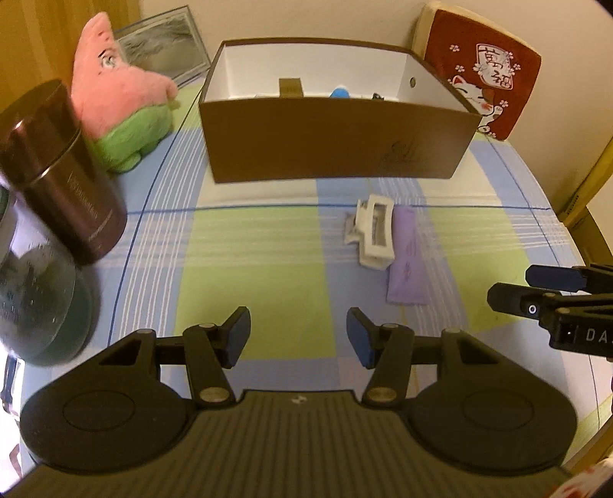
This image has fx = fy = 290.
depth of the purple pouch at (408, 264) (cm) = 27.4
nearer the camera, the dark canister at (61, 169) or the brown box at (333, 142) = dark canister
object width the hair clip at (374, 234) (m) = 0.052
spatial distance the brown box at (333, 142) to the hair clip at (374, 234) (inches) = 4.5
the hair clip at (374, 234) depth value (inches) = 11.2
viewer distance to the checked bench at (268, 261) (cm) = 28.9
